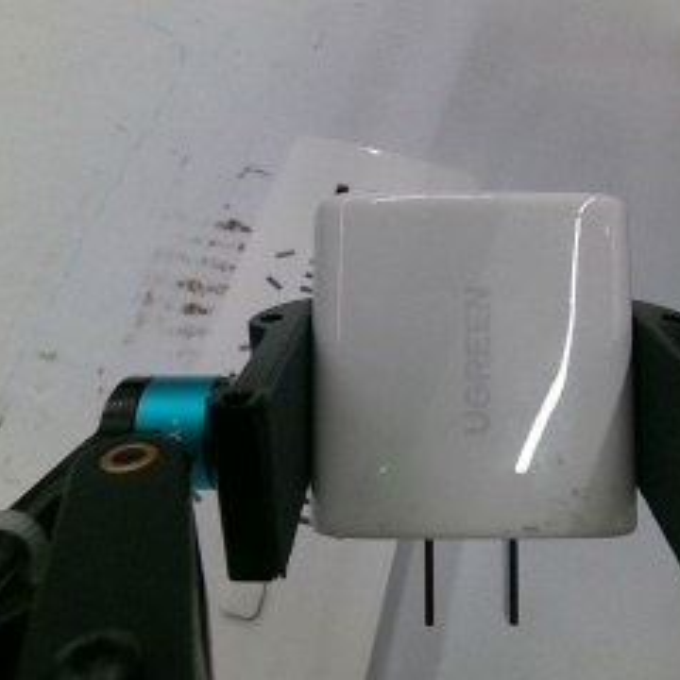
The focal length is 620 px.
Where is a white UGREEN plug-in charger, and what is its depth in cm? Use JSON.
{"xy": [474, 301], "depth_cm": 8.7}
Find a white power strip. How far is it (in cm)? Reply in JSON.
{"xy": [267, 616], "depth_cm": 19.0}
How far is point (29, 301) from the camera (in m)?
0.262
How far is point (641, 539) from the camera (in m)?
0.237
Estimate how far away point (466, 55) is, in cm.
34.3
